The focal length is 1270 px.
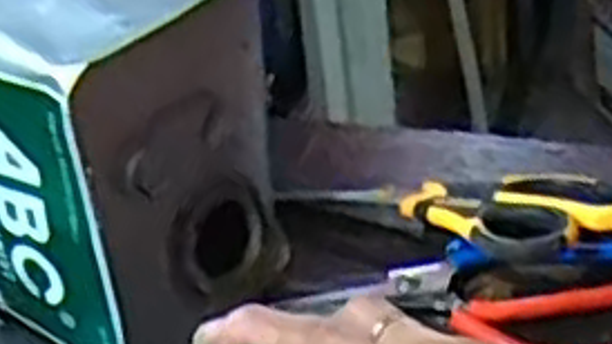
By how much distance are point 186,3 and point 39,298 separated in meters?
0.143

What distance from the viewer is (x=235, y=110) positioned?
0.552 meters

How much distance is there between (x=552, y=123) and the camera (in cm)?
213.9

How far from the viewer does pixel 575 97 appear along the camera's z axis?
2.192 m

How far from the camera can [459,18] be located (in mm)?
1983

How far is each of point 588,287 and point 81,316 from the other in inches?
8.92

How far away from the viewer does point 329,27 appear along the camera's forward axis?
5.765 ft

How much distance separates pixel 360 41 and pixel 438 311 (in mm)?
1180

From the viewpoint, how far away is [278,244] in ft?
1.981

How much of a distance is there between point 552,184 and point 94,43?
0.787 ft

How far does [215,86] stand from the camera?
53.7 centimetres

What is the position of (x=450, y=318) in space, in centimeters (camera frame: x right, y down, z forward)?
(6.4, 6.5, 56.0)

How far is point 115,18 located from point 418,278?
0.182 meters

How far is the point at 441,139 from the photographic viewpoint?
2.238 ft

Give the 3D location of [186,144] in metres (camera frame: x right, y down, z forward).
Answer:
(-0.050, -0.012, 0.536)

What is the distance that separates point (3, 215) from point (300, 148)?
0.199 metres

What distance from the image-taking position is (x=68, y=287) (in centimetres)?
53.3

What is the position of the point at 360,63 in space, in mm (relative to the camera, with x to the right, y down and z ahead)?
(76, -149, 1751)
